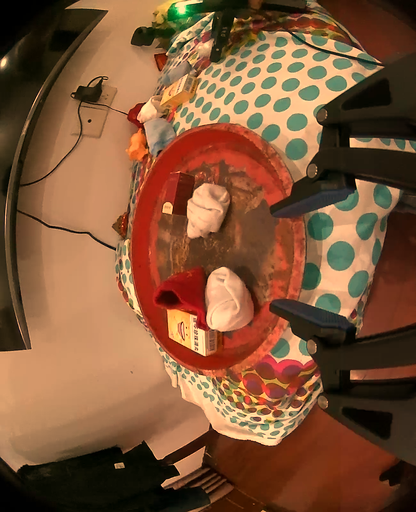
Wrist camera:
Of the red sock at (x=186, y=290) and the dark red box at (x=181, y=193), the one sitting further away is the dark red box.
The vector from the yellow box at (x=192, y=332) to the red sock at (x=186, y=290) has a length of 0.073 metres.
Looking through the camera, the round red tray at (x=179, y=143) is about 0.244 metres away.
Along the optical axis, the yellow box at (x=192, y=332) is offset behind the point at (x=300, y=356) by 0.066 metres.
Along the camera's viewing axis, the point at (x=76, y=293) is 0.413 metres out.
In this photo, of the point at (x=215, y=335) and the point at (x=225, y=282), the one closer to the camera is the point at (x=225, y=282).
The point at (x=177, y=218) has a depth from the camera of 0.302 metres.
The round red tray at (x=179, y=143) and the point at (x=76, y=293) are 0.449 metres apart.
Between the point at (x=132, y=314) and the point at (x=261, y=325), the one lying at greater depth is the point at (x=132, y=314).
